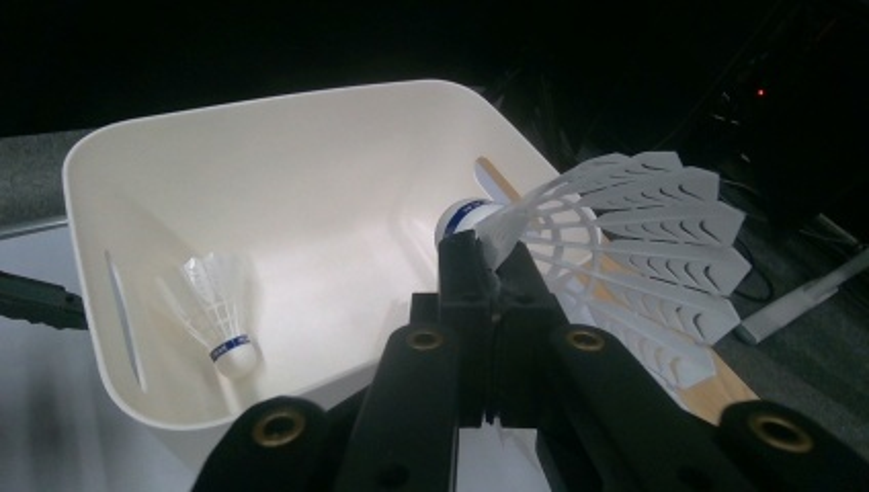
Input: Relative to the white shuttlecock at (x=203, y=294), is the camera's pointing error a rightward one?
Options: yes | no
Output: yes
Input: For a grab at the centre of this view, which way should the robot correct to get the white shuttlecock, left or right?
Options: right | left
Output: left
